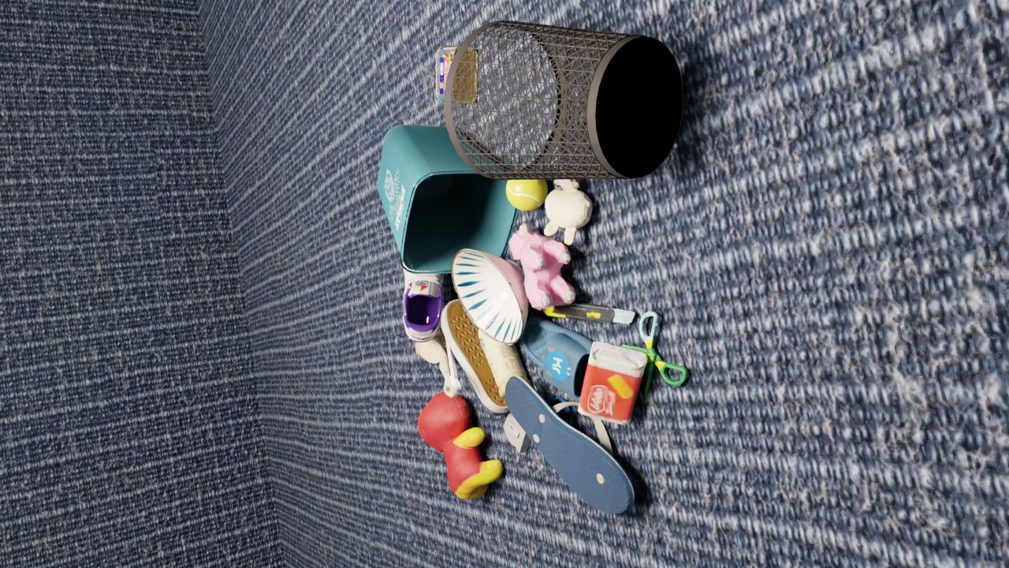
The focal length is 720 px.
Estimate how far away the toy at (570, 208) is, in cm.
106.8
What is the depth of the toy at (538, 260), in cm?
112.3
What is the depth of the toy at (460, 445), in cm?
141.0
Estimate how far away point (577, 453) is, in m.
1.094
